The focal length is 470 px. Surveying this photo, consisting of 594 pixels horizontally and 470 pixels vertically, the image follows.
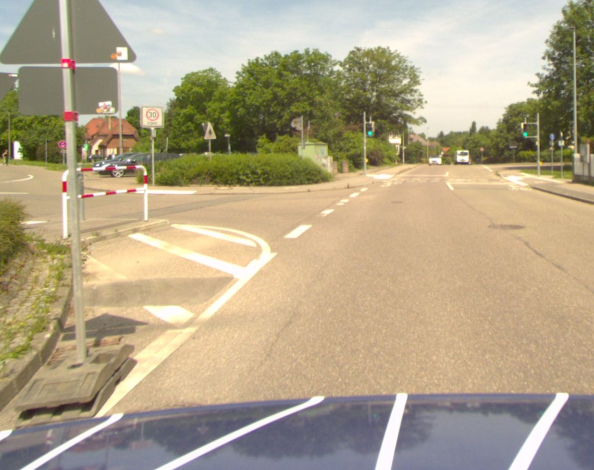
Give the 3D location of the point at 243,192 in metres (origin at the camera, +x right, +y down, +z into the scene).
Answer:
(-2.03, -1.84, 20.49)

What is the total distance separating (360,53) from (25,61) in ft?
214

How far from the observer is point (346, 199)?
18.1 meters

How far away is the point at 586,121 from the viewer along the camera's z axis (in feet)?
105

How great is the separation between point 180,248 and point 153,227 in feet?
7.68

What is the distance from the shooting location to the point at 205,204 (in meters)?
17.3

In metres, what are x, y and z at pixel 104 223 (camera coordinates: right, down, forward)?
(-4.64, -0.41, 13.48)

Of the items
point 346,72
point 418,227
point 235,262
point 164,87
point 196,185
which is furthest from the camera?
point 346,72

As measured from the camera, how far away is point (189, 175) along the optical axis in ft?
71.6

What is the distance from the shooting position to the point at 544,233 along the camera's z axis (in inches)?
363

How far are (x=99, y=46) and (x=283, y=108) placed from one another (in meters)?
56.0

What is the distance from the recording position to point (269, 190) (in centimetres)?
2130

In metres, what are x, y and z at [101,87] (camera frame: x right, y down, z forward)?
(-1.30, -1.03, 3.51)

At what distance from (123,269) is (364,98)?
57.1m

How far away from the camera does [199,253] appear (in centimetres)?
929

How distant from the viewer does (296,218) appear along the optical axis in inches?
514

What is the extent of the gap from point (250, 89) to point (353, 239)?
59.3 m

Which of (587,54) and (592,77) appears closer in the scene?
(587,54)

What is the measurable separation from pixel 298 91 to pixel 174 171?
37666 mm

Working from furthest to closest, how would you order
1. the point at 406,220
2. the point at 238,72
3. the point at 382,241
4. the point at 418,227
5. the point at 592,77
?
1. the point at 238,72
2. the point at 592,77
3. the point at 406,220
4. the point at 418,227
5. the point at 382,241

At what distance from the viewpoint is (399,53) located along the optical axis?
57147 millimetres

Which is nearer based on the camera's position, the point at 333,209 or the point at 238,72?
the point at 333,209

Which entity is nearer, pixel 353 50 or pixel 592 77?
pixel 592 77
